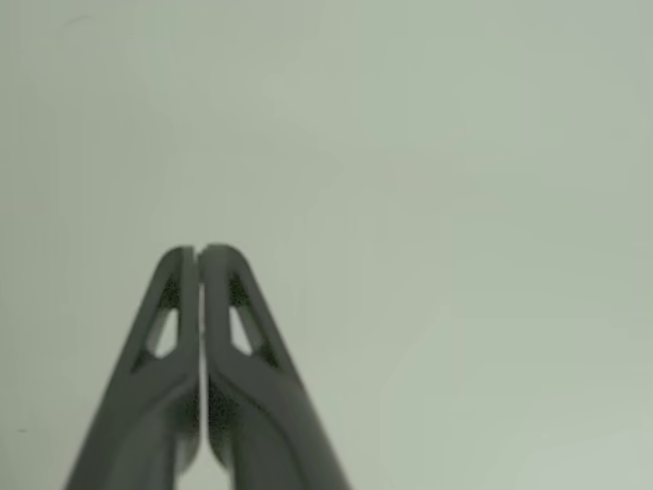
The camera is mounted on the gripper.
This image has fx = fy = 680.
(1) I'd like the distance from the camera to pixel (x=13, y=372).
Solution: 80.6 centimetres
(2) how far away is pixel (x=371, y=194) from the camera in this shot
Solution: 72.6 centimetres
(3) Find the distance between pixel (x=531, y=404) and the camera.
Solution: 92.6 centimetres
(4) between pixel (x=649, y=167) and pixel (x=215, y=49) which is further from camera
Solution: Pixel (x=649, y=167)
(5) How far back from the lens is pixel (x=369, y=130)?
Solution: 68.5 centimetres
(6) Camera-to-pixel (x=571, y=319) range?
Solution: 85.1 centimetres
